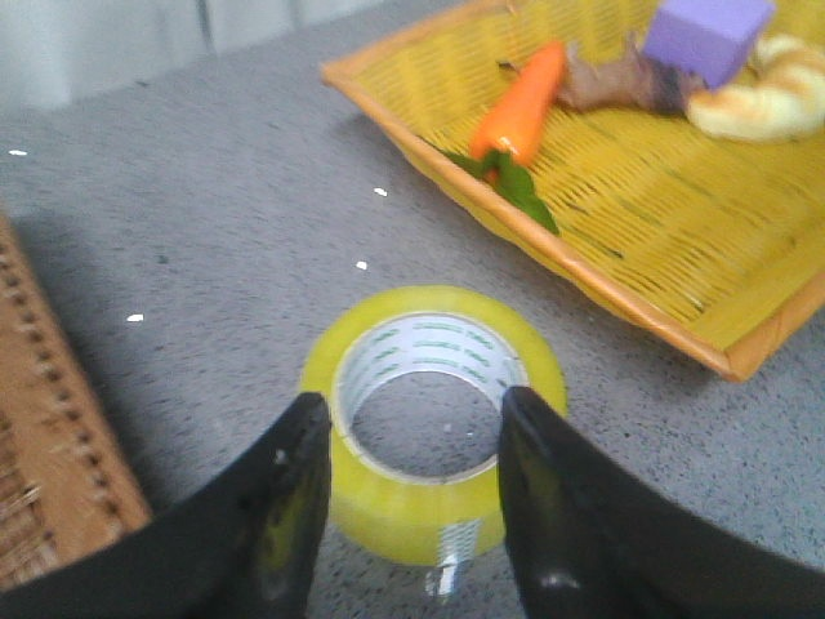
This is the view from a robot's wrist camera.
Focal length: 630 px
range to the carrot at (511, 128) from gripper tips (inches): 12
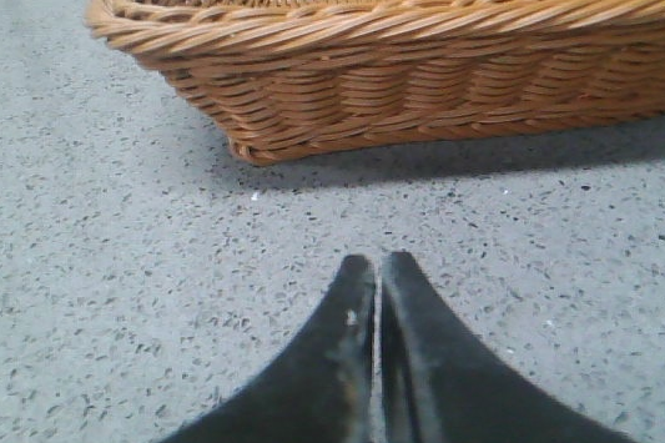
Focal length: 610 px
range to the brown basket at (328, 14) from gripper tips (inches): 4
